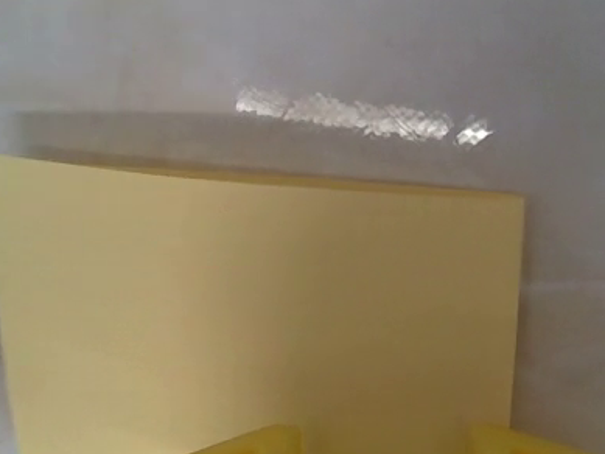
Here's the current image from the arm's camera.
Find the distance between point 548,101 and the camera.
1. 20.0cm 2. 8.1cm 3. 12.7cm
2.
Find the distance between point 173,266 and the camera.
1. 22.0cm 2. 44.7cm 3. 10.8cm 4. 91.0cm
3.
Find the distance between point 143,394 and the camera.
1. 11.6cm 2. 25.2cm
1.
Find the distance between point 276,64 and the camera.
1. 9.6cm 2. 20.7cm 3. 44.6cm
1.
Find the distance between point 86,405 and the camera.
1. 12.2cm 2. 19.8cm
1.
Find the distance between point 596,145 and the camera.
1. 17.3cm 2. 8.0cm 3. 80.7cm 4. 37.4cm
2.
